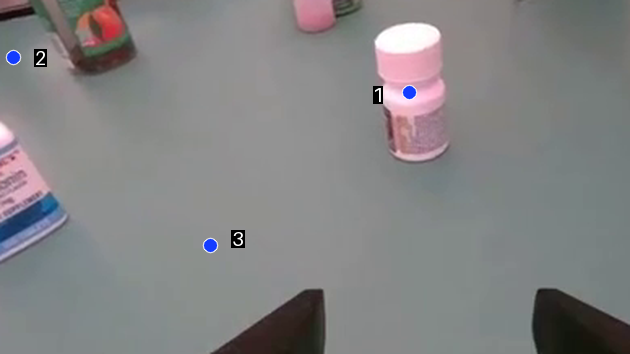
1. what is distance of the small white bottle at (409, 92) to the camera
About 272 millimetres.
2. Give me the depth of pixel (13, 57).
About 567 millimetres.
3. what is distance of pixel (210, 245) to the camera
About 274 millimetres.
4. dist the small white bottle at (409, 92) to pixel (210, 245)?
About 129 millimetres.
